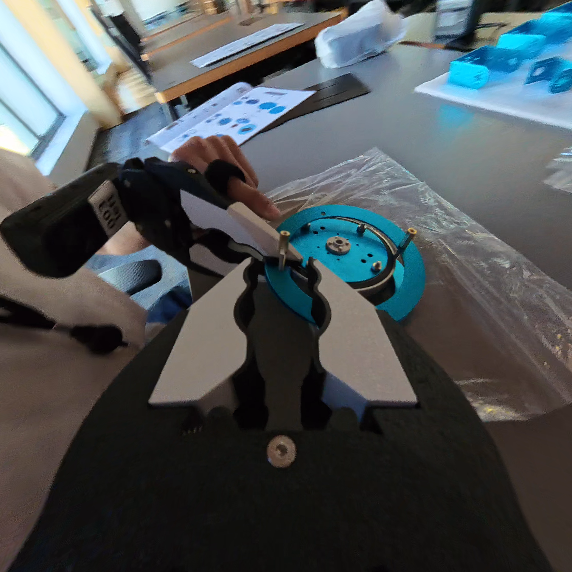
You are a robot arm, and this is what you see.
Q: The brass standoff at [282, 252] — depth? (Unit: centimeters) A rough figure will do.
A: About 17 cm from the camera.
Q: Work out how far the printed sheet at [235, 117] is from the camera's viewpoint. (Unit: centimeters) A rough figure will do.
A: Roughly 52 cm from the viewpoint.
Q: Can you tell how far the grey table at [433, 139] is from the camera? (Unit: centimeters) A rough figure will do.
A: Approximately 31 cm.
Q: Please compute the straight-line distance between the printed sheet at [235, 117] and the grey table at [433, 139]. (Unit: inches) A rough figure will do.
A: Roughly 16 in in a straight line.
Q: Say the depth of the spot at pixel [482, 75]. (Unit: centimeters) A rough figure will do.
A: Looks like 33 cm.
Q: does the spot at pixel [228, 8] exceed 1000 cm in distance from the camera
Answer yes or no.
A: no
